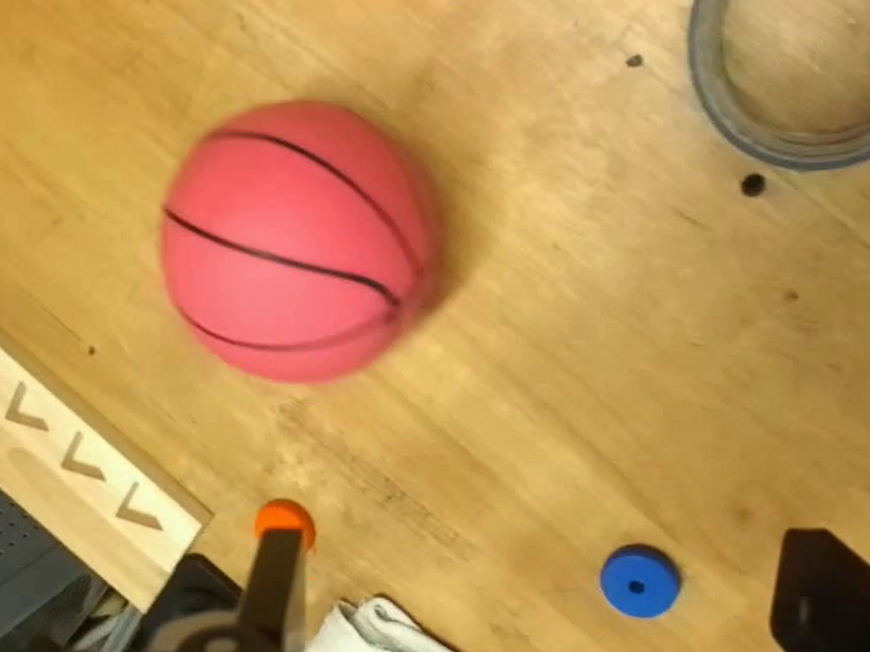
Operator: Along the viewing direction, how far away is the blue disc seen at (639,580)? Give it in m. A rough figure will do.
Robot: About 0.44 meters
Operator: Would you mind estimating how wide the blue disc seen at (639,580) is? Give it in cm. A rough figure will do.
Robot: About 4 centimeters
